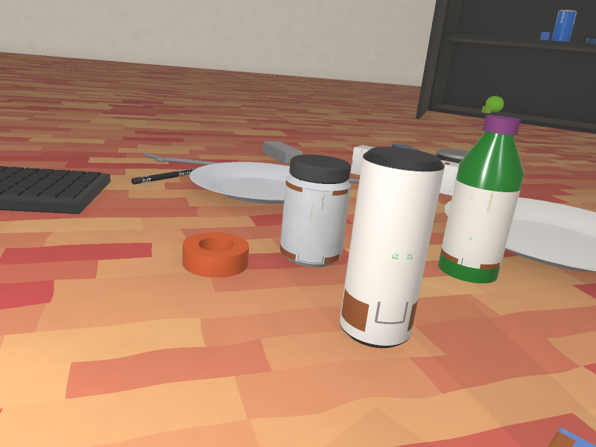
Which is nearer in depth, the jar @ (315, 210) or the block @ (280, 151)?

The jar.

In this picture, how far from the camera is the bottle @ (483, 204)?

17 in.

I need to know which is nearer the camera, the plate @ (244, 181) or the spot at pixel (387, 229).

The spot at pixel (387, 229).

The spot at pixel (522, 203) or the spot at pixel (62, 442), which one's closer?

The spot at pixel (62, 442).

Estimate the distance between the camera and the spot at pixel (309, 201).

17 in.

